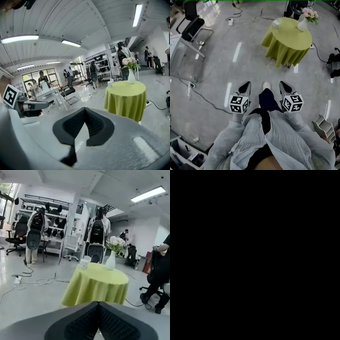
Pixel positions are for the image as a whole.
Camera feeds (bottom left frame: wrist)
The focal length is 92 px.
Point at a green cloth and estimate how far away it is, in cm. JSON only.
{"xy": [96, 284], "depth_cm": 64.2}
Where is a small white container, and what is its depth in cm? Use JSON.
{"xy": [85, 263], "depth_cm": 75.9}
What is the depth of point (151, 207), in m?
3.252
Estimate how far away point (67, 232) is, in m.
3.471
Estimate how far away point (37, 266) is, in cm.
202.4
